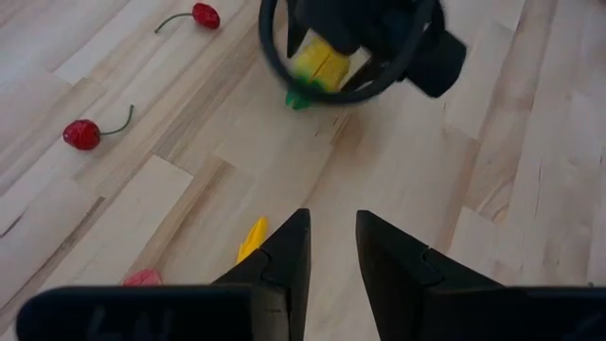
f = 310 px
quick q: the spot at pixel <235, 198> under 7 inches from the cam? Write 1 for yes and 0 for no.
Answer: 0
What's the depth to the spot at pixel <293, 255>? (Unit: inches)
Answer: 2.8 inches.
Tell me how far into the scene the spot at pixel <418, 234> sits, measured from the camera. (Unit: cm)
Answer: 28.5 centimeters.
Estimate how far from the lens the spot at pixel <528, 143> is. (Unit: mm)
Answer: 347 millimeters.
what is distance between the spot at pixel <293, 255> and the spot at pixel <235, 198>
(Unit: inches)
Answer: 8.0 inches.
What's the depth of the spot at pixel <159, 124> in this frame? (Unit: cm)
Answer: 27.6 centimeters.
